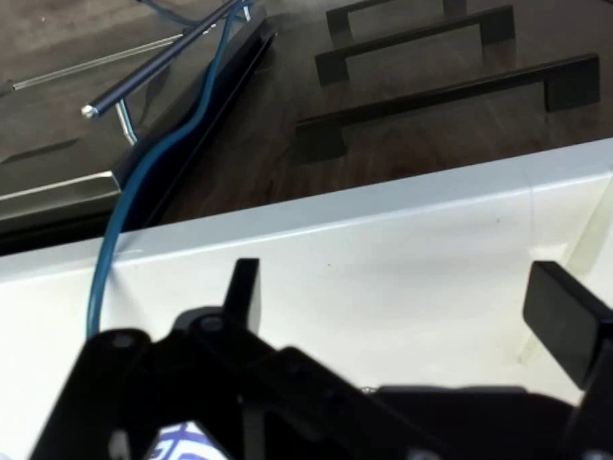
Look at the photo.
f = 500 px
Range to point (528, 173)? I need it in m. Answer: From the viewpoint of this photo, point (528, 173) is 0.281 m away.
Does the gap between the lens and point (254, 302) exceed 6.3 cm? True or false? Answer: true
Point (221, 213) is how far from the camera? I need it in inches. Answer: Point (221, 213) is at a depth of 14.3 in.
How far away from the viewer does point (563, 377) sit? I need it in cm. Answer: From the viewpoint of this photo, point (563, 377) is 35.1 cm away.
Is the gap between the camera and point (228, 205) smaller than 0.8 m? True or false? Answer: true
